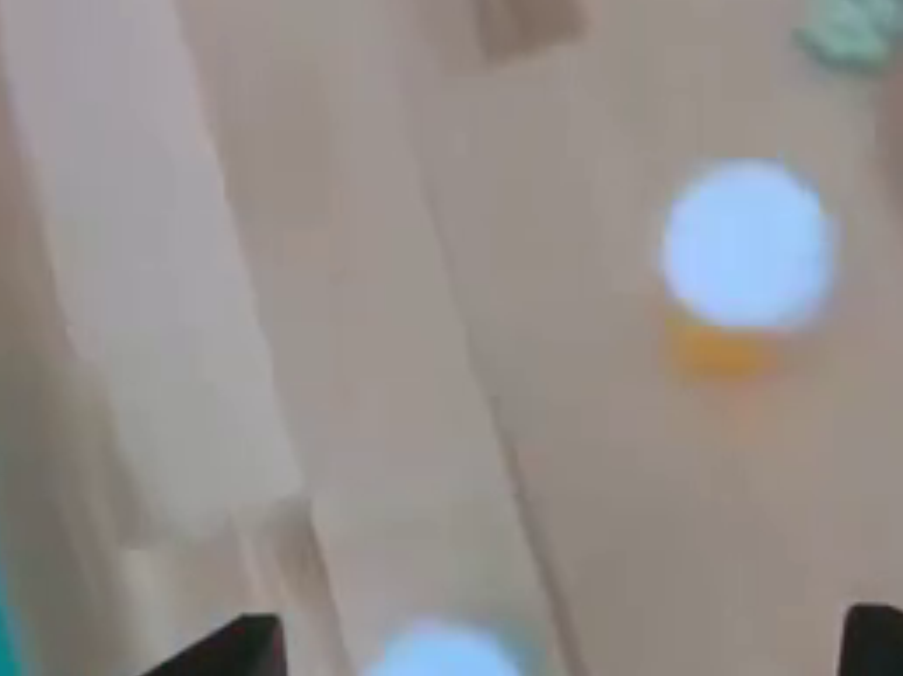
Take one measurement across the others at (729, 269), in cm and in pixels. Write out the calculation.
Real span ≈ 2.6 cm
Opposite edges: (663, 269), (834, 269)
Span in the image = 834 - 663 = 171 px
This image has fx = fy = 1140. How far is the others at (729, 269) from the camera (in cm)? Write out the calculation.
Distance from the camera = focal length × real span / span in the image = 1140 × 2.6 / 171 = 17.3 cm
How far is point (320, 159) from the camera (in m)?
0.255
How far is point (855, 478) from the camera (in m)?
0.232
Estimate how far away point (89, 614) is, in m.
0.252
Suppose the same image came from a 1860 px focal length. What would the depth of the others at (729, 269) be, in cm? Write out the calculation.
Distance from the camera = focal length × real span / span in the image = 1860 × 2.6 / 171 = 28.3 cm
